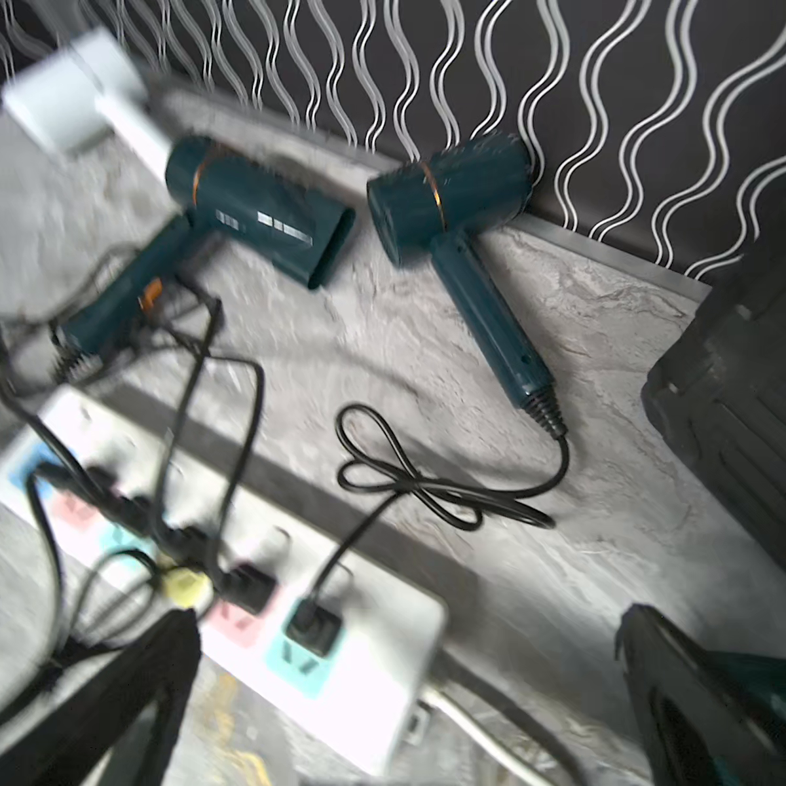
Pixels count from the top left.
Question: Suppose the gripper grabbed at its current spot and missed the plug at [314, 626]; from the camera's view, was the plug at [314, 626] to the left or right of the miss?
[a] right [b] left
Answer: b

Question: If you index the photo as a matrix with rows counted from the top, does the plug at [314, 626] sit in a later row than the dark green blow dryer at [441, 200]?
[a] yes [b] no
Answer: a

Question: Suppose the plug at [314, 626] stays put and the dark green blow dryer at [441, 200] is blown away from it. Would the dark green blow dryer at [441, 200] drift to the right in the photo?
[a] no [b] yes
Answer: b

